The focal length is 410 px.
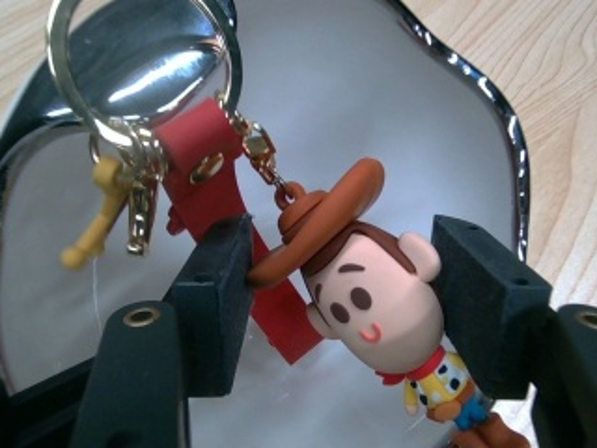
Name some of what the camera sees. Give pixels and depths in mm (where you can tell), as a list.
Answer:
- red strap [206,176]
- shiny metal dish [467,75]: 105 mm
- small yellow charm [105,221]
- key ring [138,64]

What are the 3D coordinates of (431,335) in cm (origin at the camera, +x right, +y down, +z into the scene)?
(2.7, 2.2, 8.2)

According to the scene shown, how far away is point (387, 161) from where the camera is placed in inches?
5.49

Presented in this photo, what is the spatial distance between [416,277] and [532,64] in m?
0.202

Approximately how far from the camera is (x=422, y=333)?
0.264ft

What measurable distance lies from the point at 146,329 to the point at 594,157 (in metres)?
0.228

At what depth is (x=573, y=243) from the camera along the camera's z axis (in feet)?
0.605

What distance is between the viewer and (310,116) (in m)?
0.149

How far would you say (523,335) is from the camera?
0.068 metres

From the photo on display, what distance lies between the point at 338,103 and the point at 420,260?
0.074m

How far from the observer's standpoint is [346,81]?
0.130 meters

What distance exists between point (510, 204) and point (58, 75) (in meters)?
0.107

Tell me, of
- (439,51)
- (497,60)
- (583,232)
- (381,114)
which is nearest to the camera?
(439,51)

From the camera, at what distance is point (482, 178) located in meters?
0.114

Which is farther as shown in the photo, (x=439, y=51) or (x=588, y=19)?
(x=588, y=19)

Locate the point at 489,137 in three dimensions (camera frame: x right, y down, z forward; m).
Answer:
(0.051, -0.023, 0.108)

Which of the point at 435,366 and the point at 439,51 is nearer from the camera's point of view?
the point at 435,366

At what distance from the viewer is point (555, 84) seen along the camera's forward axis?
21.9cm
